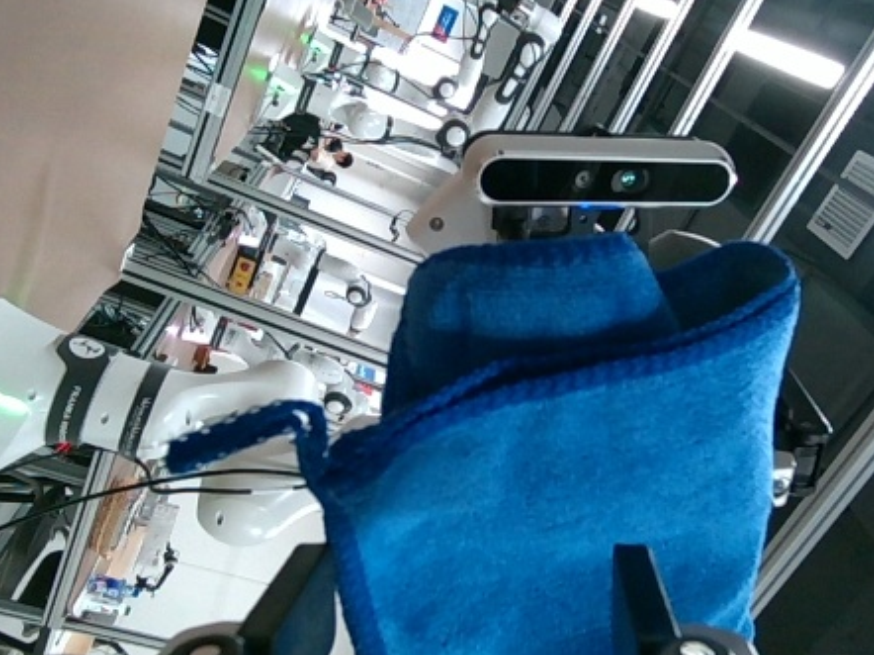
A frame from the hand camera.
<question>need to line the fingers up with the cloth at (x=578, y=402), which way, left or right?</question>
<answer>Right</answer>
